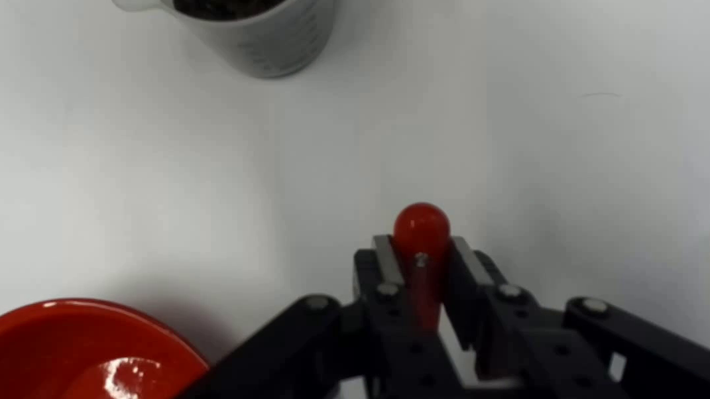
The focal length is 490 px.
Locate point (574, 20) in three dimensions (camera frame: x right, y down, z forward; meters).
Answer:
(0.112, -0.092, 0.260)

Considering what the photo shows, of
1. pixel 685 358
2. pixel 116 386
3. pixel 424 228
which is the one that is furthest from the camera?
pixel 116 386

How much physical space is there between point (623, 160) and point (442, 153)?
8.9 cm

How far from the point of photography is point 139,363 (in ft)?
0.821

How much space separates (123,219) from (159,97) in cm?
7.0

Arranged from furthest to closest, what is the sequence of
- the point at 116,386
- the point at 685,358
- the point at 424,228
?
the point at 116,386, the point at 424,228, the point at 685,358

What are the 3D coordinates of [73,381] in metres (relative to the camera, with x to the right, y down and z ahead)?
(-0.149, 0.097, 0.247)

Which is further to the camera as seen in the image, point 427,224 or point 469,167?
point 469,167

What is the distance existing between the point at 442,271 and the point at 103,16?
24.0cm

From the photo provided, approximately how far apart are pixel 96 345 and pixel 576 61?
284 mm

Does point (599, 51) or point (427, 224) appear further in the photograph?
point (599, 51)

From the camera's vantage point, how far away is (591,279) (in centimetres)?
25.0

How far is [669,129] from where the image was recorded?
253 mm

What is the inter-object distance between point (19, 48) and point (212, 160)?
133mm

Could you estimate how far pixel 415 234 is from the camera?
6.21 inches

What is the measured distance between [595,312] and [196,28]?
163 millimetres

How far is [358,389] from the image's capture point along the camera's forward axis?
252 mm

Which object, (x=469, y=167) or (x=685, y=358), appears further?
(x=469, y=167)

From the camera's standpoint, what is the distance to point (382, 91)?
0.262 metres

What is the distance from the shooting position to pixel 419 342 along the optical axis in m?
0.101

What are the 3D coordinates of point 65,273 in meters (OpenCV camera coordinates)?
(-0.162, 0.041, 0.262)

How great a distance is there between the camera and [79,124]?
26.8 cm

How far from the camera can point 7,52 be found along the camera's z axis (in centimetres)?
27.3
